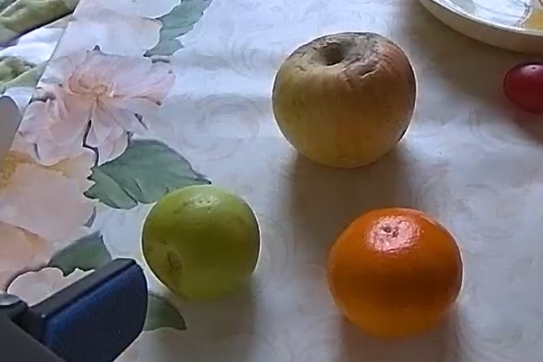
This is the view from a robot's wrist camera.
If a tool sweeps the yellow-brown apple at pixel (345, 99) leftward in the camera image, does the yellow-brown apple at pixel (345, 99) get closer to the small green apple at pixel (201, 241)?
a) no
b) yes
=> b) yes
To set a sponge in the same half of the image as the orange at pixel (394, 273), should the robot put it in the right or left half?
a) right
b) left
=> a) right
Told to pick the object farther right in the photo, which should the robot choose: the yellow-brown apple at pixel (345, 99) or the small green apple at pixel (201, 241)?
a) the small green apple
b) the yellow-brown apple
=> b) the yellow-brown apple
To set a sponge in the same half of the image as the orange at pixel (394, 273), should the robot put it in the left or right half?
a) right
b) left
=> a) right
